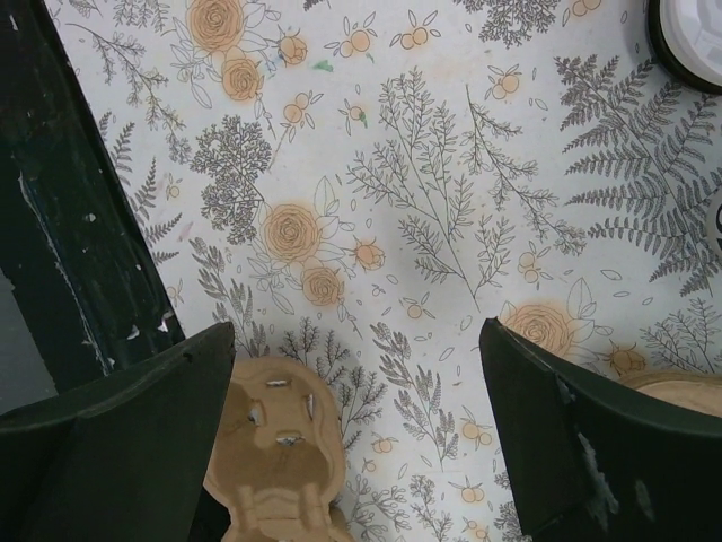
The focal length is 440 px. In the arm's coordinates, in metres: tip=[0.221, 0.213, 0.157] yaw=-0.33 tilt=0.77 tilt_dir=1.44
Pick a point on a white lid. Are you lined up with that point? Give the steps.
White lid: at (690, 22)
Where the gripper would land if it went straight down: (401, 279)
Gap right in the picture ≈ 0.141 m
Gap up in the picture ≈ 0.134 m
Picture right, in the arm's axes = (cos(yaw), sin(yaw)) = (cos(-0.33), sin(-0.33)) = (0.946, -0.324)
Picture up, in the arm's axes = (-sin(yaw), cos(yaw)) = (0.324, 0.946)
Move = gap right · picture right + gap up · picture up = 0.141 · (0.946, -0.324) + 0.134 · (0.324, 0.946) = (0.177, 0.081) m
Target = tip + move = (0.221, 0.213) + (0.177, 0.081) = (0.398, 0.294) m
Length of the move = √(0.177² + 0.081²) = 0.195 m
Lined up (within 0.02 m)? 0.195 ≥ 0.02, so no
